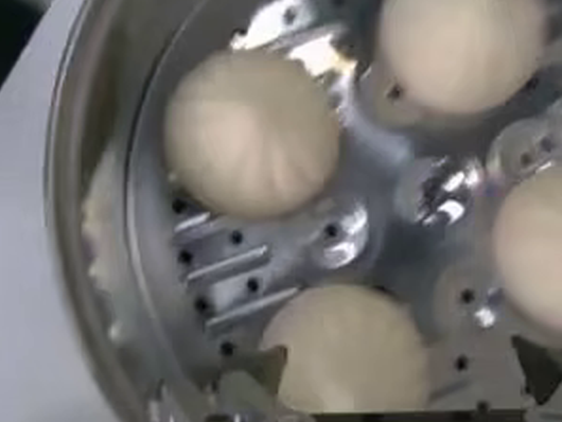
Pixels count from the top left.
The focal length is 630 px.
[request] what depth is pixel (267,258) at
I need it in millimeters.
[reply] About 293 mm from the camera.
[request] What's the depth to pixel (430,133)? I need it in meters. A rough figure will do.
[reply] Somewhere near 0.29 m.
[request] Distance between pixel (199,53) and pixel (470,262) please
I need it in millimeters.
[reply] They're about 160 mm apart.
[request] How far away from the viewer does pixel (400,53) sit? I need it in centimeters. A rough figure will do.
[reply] It's about 27 cm away.
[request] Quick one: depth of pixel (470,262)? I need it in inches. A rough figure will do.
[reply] It's about 11 in away.
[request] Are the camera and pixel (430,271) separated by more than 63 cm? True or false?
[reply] false
